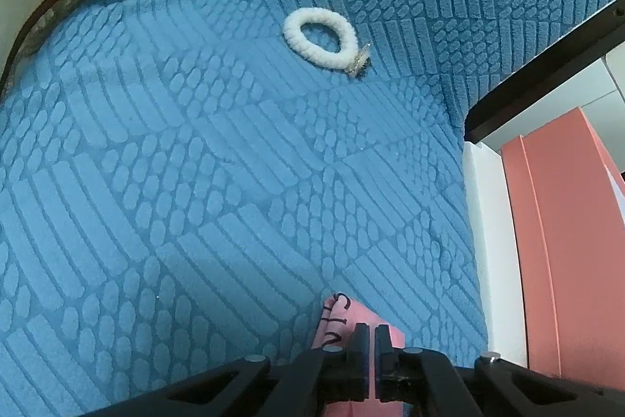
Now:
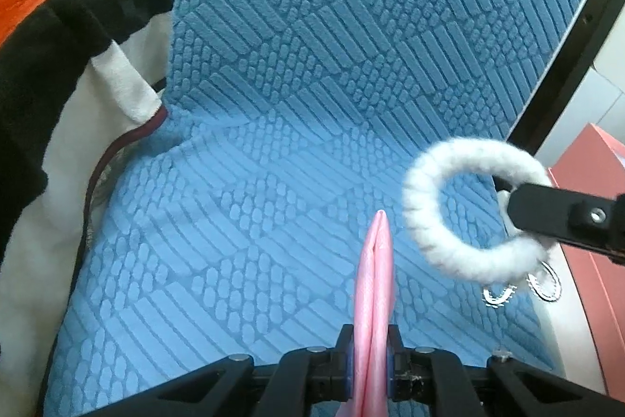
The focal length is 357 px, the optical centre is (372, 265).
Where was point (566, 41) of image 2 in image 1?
[585, 24]
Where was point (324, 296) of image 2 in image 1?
[258, 201]
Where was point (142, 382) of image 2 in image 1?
[23, 280]
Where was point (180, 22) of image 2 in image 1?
out of view
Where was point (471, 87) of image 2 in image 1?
[477, 27]
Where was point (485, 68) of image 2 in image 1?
[499, 14]
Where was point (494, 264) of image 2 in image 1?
moved
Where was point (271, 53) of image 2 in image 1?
out of view
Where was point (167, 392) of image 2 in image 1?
on the gripper
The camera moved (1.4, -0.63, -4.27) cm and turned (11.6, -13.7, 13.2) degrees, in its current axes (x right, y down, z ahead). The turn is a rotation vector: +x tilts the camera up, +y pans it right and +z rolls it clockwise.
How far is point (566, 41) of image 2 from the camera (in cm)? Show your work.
Same point in image 1: (585, 24)
Lens distortion: too large to triangulate
Depth ≈ 30.8 cm
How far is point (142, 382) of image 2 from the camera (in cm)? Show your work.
Same point in image 1: (23, 280)
Lens distortion: too large to triangulate
Depth ≈ 15.4 cm
